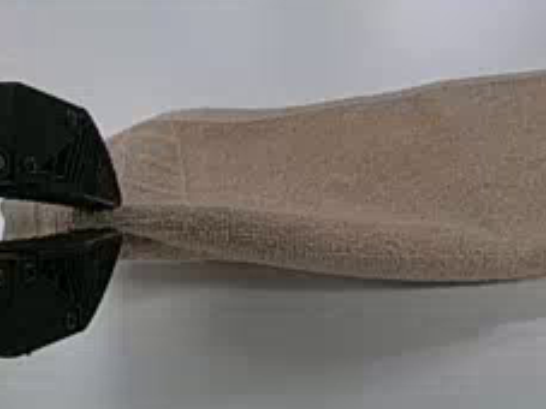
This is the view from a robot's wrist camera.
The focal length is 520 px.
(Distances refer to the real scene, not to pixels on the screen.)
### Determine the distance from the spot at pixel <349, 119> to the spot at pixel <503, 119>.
They're about 3.7 in apart.

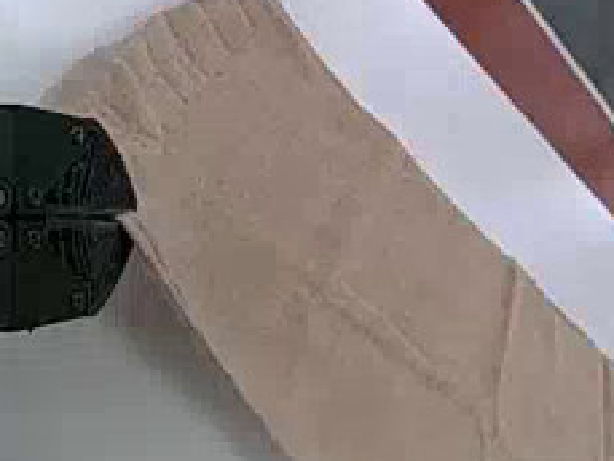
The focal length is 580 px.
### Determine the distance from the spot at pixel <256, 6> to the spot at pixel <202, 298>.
They're about 8.6 in apart.

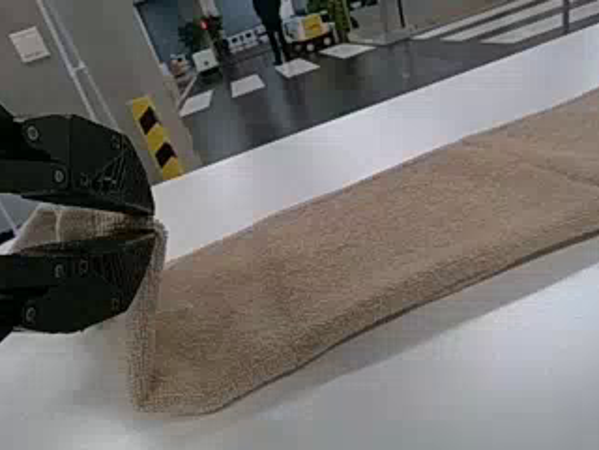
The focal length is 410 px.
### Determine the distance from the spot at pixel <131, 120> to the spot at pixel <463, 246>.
They're about 80.5 in apart.

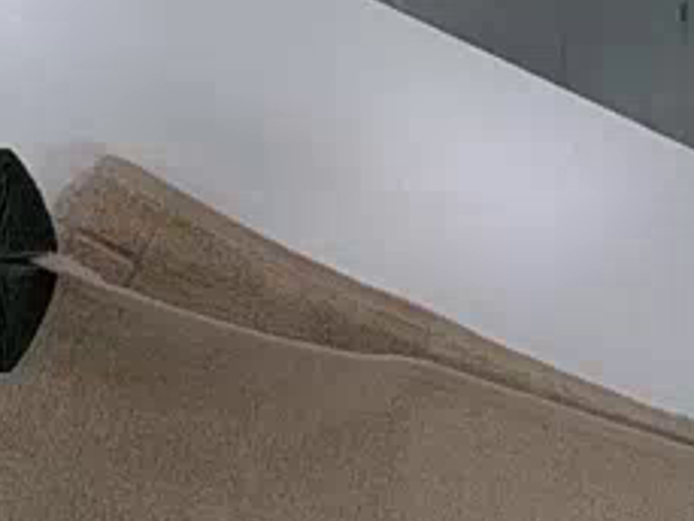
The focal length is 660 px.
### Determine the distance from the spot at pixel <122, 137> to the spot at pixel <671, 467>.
They're about 13.9 in apart.

